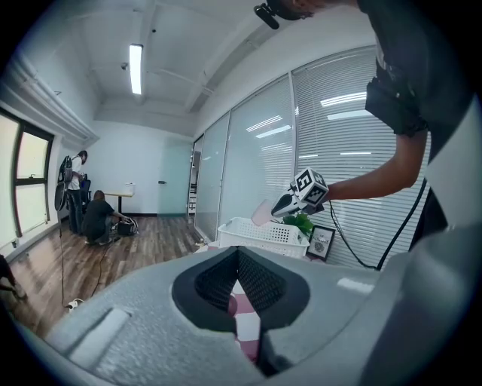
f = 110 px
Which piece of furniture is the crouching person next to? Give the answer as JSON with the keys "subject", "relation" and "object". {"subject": "crouching person", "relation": "next to", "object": "small table"}
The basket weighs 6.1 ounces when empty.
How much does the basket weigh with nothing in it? The empty basket weighs 6.1 ounces.
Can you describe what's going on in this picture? This is a wide fisheye view of a bright room with a wood-look floor and glass partitions fitted with blinds. On the right, someone in dark clothing holds a device with a black-and-white patterned cube on it near a basket. Two other people are at the far left, one standing and one crouching.
Teleop here, how wide is the item at (263,213) so I can set the jaws? 72 millimetres
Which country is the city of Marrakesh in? Marrakesh is in Morocco.
Which one is closer to the lens, the basket at (264,232) or the item at (263,213), in this image? the item at (263,213)
Determine the distance from the basket at (264,232) to the item at (263,213). 247 millimetres
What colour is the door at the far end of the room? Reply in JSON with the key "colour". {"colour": "pale green"}
